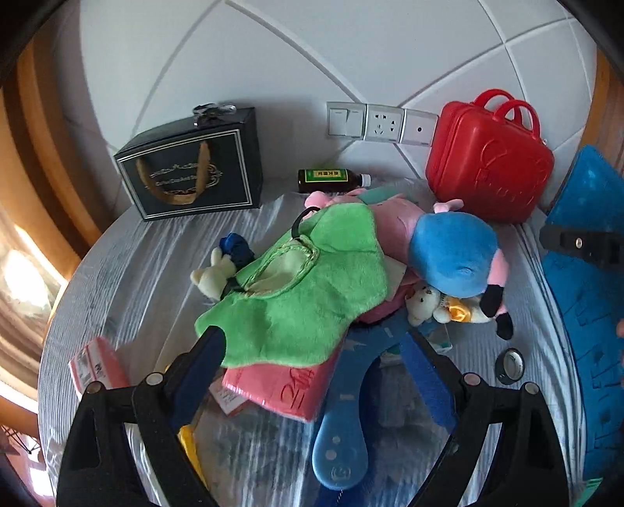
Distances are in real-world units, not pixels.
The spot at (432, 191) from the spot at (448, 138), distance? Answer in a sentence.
From the spot at (432, 191) to the spot at (448, 138) it is 130 mm.

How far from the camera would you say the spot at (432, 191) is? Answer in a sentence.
From the viewpoint of this photo, the spot at (432, 191) is 443 mm away.

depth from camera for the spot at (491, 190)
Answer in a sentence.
The camera is separated from the spot at (491, 190) by 360 mm.

